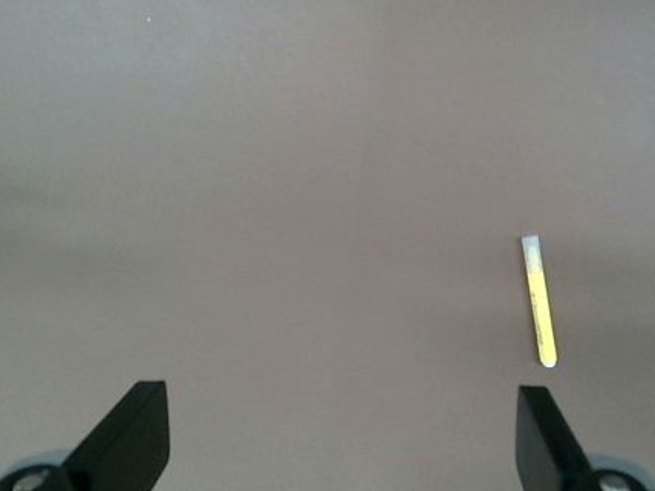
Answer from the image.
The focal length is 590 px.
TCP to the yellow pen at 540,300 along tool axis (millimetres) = 404
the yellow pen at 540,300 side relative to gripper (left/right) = right
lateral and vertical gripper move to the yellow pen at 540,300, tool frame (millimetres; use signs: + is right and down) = (164, 103)
